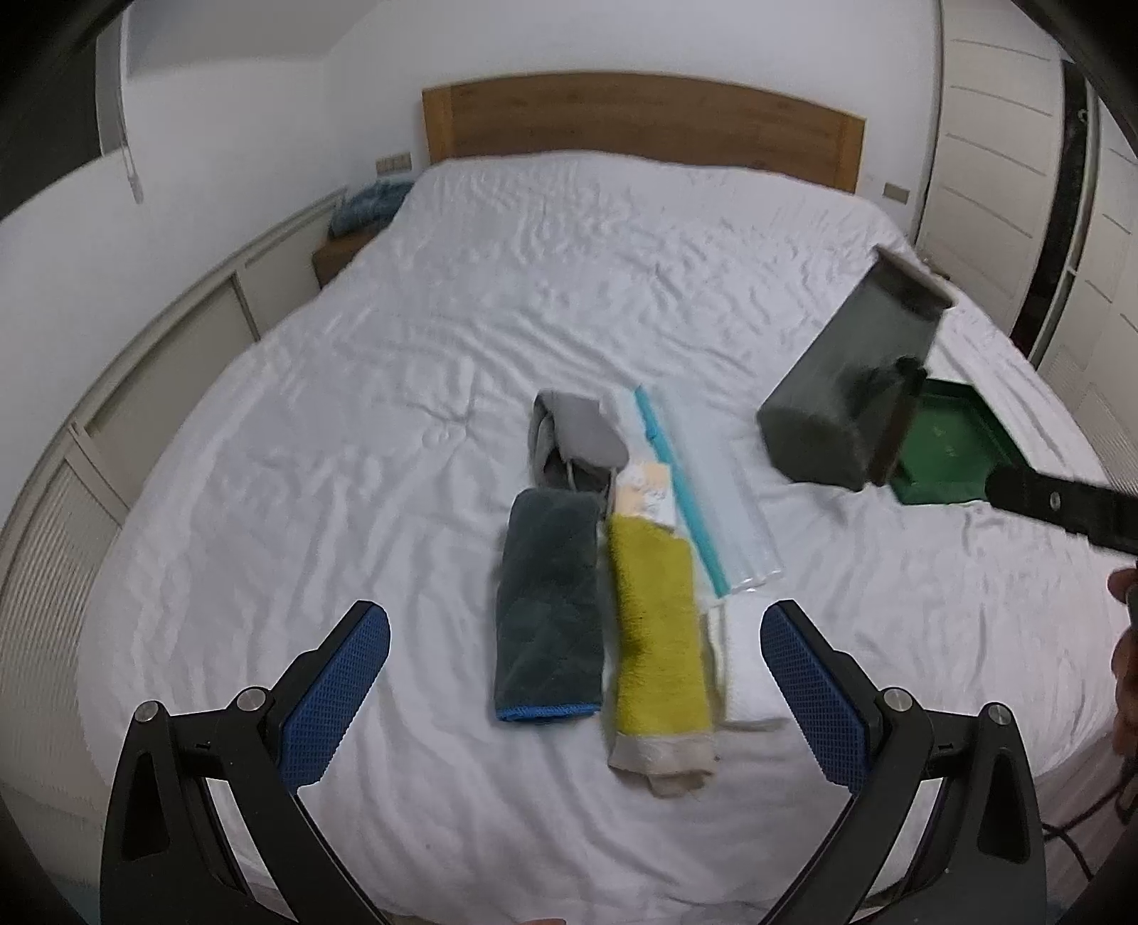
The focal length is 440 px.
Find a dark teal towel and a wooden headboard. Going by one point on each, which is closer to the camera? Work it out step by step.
Dark teal towel: at (551, 647), depth ≈ 27.5 cm
Wooden headboard: at (681, 120), depth ≈ 123.1 cm
Comparison: 27.5 < 123.1
Closer: dark teal towel
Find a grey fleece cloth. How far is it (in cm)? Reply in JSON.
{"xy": [578, 451], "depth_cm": 37.3}
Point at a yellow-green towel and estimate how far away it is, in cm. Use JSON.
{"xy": [666, 743], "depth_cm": 22.7}
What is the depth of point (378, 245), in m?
0.93
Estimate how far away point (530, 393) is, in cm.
48.7
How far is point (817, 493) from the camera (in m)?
0.39
